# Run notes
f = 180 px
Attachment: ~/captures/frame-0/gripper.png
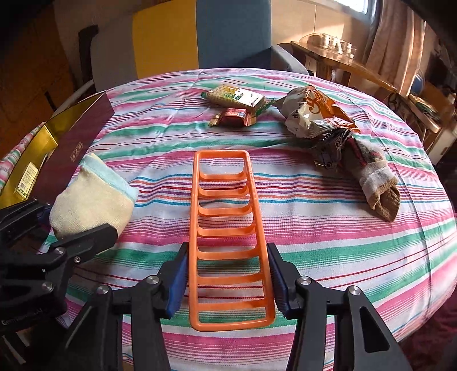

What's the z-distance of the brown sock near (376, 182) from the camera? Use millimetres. 129 millimetres
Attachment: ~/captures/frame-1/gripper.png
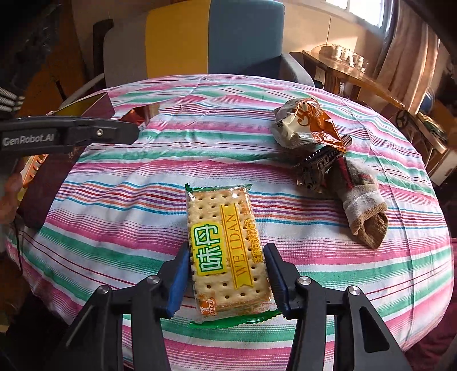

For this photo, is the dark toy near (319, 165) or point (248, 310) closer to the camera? point (248, 310)
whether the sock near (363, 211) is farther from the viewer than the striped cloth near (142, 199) no
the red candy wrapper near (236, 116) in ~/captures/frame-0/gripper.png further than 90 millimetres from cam yes
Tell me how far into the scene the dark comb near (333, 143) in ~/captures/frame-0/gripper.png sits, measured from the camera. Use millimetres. 132 millimetres
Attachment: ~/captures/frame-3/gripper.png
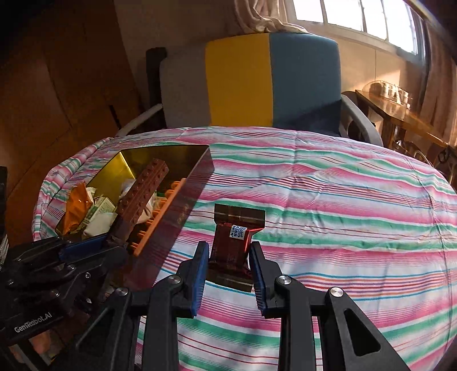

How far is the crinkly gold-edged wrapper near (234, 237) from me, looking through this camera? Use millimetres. 114 millimetres
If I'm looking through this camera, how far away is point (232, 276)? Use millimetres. 111 millimetres
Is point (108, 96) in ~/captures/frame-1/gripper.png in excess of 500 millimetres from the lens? no
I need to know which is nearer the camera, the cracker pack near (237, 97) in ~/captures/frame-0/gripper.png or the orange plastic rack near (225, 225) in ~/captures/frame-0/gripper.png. the orange plastic rack
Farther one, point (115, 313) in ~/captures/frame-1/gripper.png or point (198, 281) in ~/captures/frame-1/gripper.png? point (198, 281) in ~/captures/frame-1/gripper.png
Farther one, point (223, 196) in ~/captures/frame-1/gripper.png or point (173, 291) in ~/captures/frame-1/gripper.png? point (223, 196) in ~/captures/frame-1/gripper.png
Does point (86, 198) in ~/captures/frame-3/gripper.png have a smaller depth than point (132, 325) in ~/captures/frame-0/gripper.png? no
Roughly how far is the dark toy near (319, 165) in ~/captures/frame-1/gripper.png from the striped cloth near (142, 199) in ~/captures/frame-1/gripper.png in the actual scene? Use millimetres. 170 millimetres
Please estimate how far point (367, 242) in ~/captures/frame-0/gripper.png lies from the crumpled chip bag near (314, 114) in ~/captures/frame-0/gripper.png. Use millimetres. 149 millimetres
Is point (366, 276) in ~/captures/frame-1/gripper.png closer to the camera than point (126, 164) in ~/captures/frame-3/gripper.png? yes
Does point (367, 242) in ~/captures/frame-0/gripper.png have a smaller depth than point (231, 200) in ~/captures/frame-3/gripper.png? yes
